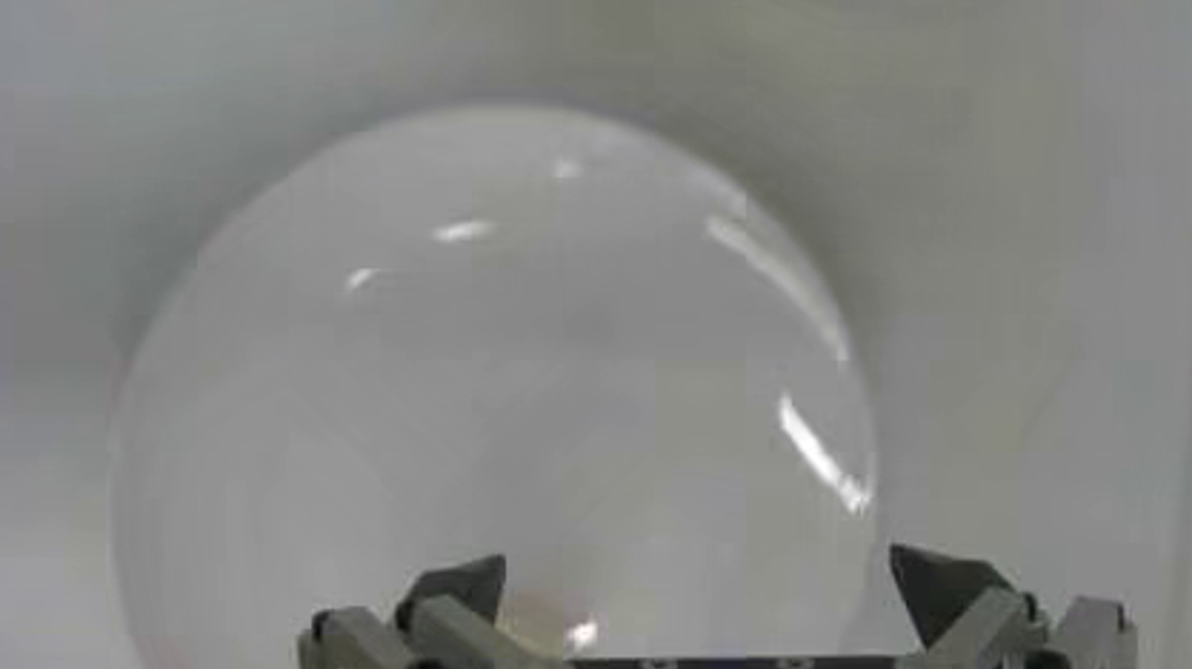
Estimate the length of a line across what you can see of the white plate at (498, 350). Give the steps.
Physical span: about 30.5 cm
Edge pixels: (115, 573), (832, 303)
Span in pixels = sqrt((832 - 115)^2 + (573 - 303)^2) = 766 px
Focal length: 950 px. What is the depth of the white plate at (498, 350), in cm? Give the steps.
Distance from the camera = focal length * physical span / span in pixels = 950 * 30.5 / 766 = 37.8 cm
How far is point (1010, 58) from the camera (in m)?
0.470
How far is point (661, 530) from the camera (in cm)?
42.0
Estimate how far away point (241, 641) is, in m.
0.368
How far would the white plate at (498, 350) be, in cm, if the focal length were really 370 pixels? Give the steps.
Distance from the camera = focal length * physical span / span in pixels = 370 * 30.5 / 766 = 14.7 cm
